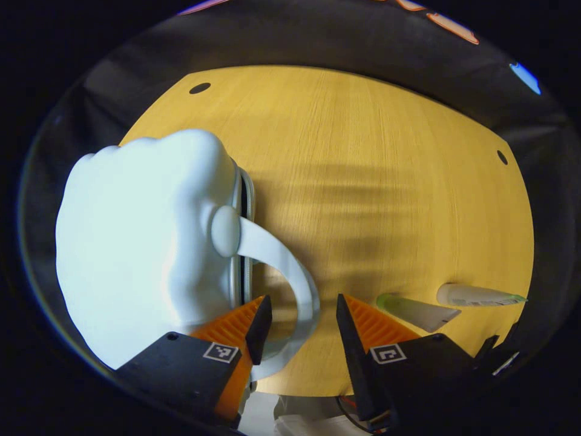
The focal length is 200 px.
Q1. ok so point (384, 354) and point (211, 198), which one is further away from the camera in this shot
A1. point (211, 198)

Q2. What's the camera's distance to point (330, 319)? In metres, please. Just the number.
A2. 0.193

Q3. Please determine how far apart point (253, 349) and point (330, 319) are. In metres, please. Just the number.
A3. 0.143

